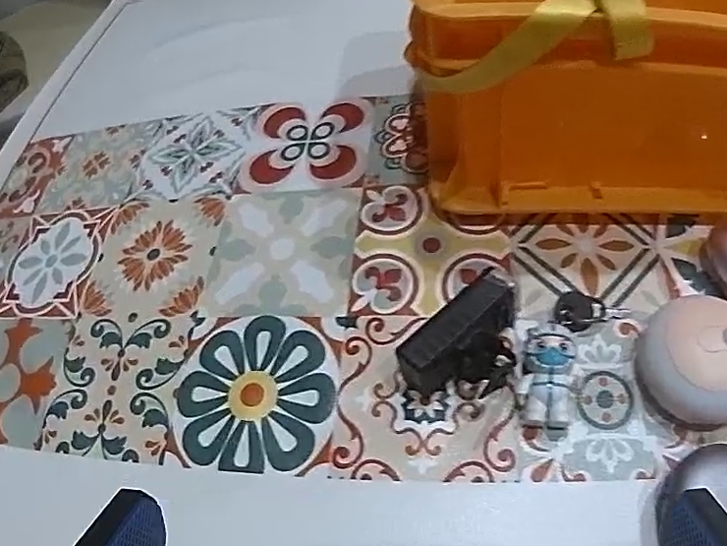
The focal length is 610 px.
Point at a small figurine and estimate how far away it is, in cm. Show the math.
Location: (542, 390)
Edges: (541, 427), (548, 323)
Size in the image = √((548 − 541)² + (427 − 323)²) = 104 px
True size ≈ 5.0 cm
Depth = focal length × true size / size in the image = 610 × 5.0 / 104 = 29.3 cm
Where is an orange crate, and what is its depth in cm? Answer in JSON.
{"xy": [716, 123], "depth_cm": 29.1}
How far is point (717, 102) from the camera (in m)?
0.28
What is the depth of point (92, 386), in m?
0.33
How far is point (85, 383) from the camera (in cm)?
32.7
